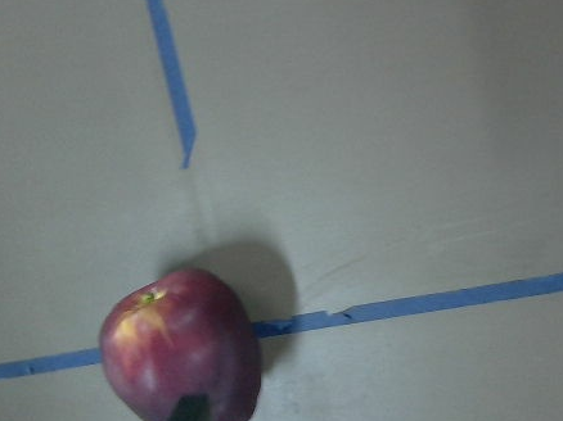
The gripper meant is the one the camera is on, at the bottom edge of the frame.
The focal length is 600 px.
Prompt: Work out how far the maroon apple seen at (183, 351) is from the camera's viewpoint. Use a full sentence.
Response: The maroon apple seen at (183, 351) lies at roughly 29 cm from the camera.

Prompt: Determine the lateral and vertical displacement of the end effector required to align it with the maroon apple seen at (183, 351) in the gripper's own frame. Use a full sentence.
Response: To center the maroon apple seen at (183, 351) on the tool axis, the gripper moves 9 cm to the left and 3 cm down.

